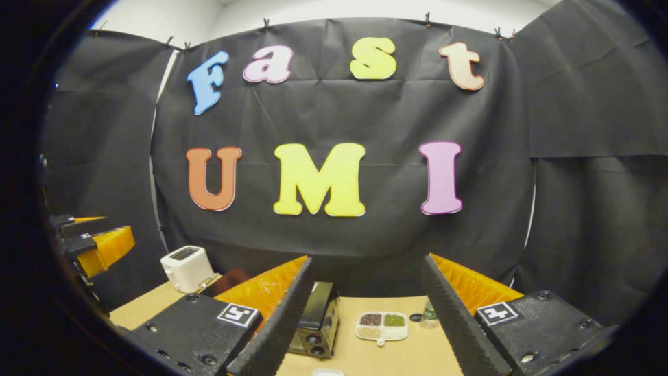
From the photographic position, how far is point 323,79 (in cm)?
77.0

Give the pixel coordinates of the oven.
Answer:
(319,318)

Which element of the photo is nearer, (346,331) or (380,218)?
(346,331)

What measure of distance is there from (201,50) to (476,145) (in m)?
1.428

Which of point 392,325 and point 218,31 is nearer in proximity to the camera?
point 392,325

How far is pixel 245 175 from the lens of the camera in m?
0.811

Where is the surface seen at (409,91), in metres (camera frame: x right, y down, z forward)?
(0.279, -0.418, 0.732)

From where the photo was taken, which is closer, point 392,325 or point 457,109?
point 392,325

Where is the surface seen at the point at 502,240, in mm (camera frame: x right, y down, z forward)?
(657, 258, 666)

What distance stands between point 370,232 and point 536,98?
933 mm

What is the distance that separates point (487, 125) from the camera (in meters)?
0.661

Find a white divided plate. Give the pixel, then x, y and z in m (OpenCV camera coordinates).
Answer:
(381,325), at (0.124, 0.480, 0.533)

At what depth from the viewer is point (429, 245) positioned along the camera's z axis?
738 millimetres

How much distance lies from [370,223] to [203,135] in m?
0.799

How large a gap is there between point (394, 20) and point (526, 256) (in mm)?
1329

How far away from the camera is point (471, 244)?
2.320ft

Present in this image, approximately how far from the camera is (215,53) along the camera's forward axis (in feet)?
2.565

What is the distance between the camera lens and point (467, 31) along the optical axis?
2.129 feet

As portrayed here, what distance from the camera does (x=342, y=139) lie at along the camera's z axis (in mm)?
779
